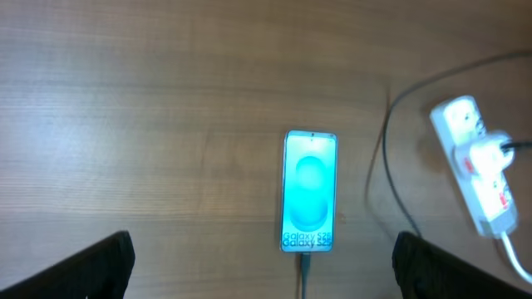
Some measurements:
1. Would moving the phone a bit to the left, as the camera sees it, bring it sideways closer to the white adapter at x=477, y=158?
no
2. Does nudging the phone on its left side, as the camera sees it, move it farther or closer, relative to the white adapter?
closer
